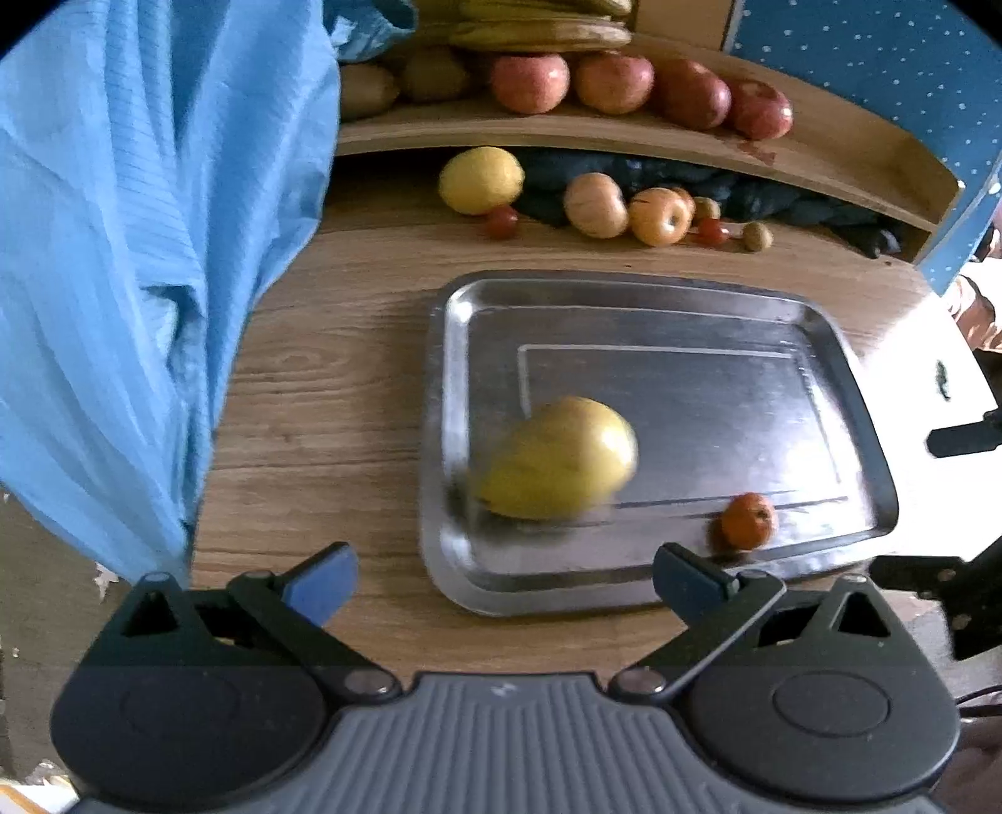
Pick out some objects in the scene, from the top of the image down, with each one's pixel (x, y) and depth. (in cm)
- red apple: [611, 83]; 28.0 cm
- red apple: [522, 84]; 26.8 cm
- red apple: [692, 96]; 28.6 cm
- red apple: [759, 111]; 28.9 cm
- wooden shelf: [835, 147]; 34.8 cm
- yellow lemon: [476, 181]; 29.8 cm
- orange apple: [658, 216]; 30.1 cm
- small red tomato: [501, 222]; 31.1 cm
- small red tomato: [711, 231]; 32.6 cm
- metal tray: [726, 392]; 26.8 cm
- yellow lemon: [567, 459]; 18.6 cm
- small orange fruit: [749, 520]; 20.5 cm

